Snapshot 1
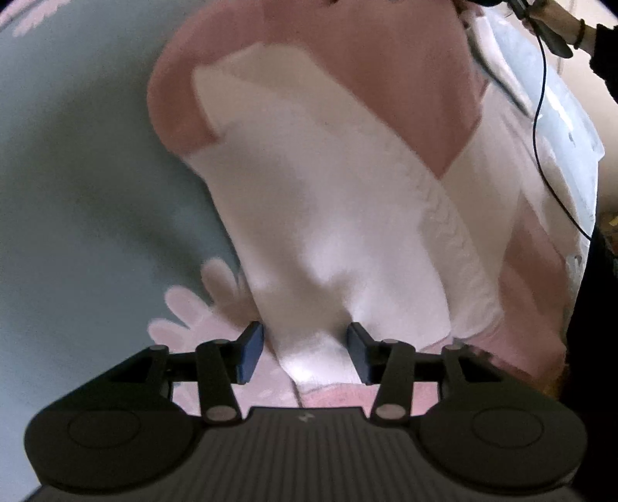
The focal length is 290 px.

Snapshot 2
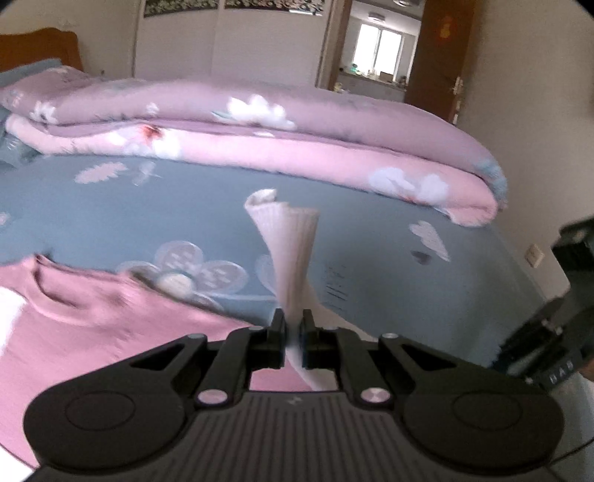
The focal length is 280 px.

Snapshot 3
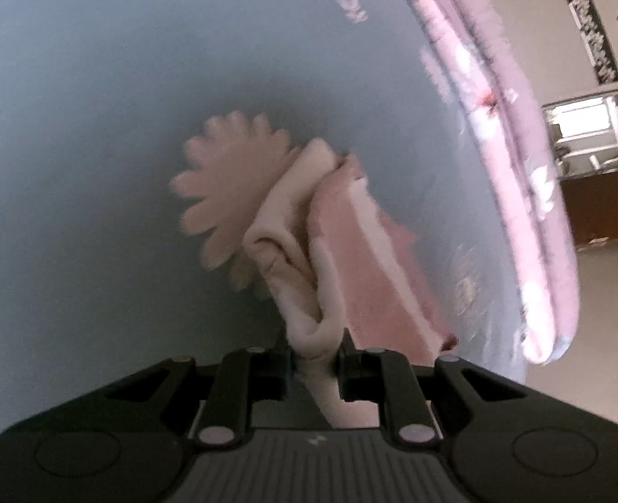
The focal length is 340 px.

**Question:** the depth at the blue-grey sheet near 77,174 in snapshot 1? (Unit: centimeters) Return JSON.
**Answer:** {"result_cm": 17.8}

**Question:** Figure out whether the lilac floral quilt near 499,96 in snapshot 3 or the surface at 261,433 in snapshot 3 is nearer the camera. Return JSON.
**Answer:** {"result": "surface at 261,433 in snapshot 3"}

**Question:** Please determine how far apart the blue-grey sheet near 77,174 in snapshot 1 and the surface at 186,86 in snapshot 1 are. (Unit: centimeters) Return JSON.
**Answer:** {"result_cm": 11.9}

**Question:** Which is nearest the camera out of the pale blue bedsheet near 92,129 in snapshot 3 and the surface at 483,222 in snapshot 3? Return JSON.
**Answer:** {"result": "pale blue bedsheet near 92,129 in snapshot 3"}

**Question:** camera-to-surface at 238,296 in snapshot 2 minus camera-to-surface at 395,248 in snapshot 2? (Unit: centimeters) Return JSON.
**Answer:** {"result_cm": -13.6}

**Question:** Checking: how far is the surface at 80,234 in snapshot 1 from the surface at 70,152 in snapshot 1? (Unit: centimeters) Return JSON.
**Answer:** {"result_cm": 8.3}

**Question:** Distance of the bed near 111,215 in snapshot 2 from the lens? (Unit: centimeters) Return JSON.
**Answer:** {"result_cm": 42.0}

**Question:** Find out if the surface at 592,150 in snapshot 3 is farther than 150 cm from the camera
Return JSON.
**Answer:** {"result": true}

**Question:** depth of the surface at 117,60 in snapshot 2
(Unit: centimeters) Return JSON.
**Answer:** {"result_cm": 148.9}

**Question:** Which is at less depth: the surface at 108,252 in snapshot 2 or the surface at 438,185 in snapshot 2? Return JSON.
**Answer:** {"result": "surface at 108,252 in snapshot 2"}

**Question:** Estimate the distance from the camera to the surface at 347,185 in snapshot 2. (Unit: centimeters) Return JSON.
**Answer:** {"result_cm": 62.4}

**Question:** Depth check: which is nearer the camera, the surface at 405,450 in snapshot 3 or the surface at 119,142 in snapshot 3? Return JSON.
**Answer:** {"result": "surface at 405,450 in snapshot 3"}

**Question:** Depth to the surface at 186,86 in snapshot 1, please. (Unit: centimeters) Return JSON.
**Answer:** {"result_cm": 19.6}

